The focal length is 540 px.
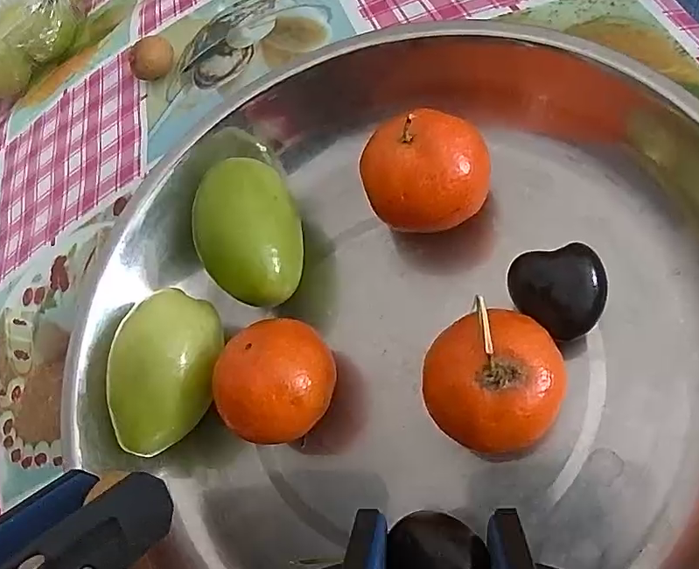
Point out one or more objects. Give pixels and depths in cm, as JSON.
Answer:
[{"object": "dark purple plum-like fruit", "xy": [438, 568], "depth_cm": 10.0}]

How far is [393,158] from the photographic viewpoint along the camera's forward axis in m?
0.154

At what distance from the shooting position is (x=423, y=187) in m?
0.151

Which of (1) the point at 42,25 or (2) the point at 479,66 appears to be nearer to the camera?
(2) the point at 479,66

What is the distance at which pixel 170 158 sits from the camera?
0.622 feet

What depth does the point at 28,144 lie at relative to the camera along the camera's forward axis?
0.306 m

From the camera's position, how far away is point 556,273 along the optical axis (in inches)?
5.32

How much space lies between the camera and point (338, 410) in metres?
0.163

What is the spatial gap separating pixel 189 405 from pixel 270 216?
0.063 m

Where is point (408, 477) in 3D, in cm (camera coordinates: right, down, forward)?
(1.7, 5.6, 14.8)

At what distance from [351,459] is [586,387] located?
2.90 inches

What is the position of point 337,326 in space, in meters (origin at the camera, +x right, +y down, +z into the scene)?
(-0.004, 0.013, 0.175)

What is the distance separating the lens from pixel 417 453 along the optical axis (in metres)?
0.150

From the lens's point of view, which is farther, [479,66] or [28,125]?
[28,125]

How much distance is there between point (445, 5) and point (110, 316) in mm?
193

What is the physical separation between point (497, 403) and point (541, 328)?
2.4 centimetres

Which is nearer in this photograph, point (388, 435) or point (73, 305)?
point (388, 435)

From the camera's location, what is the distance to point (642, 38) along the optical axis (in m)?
0.185
